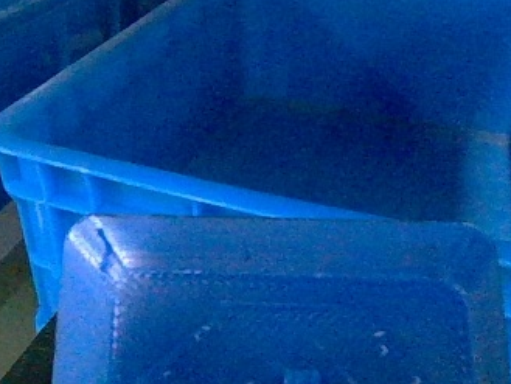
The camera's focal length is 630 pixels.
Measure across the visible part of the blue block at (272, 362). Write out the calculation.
Physical size ≈ 4.7 cm
Opposite edges: (56, 362), (507, 362)
Apparent size = 507 - 56 = 451 px
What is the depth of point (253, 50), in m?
0.681
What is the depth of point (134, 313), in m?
0.060
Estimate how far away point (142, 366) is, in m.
0.059
